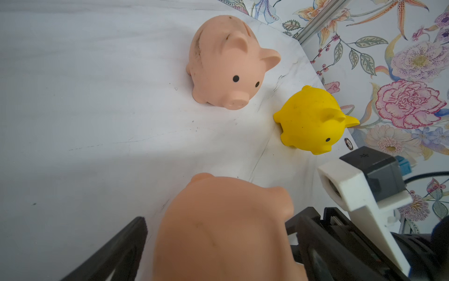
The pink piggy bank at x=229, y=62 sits 17.6 cm from the camera.
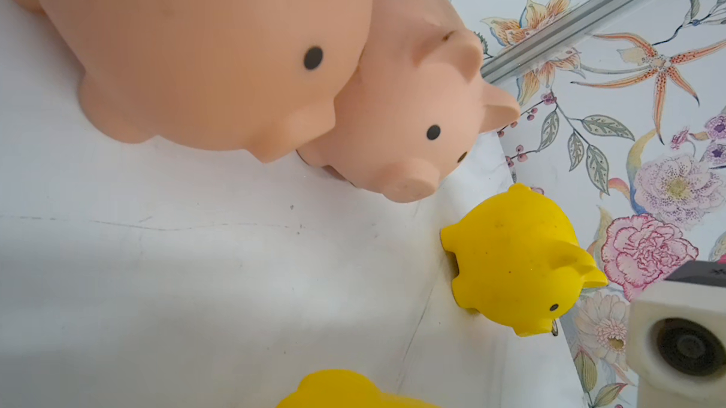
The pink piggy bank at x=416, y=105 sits 19.1 cm from the camera.
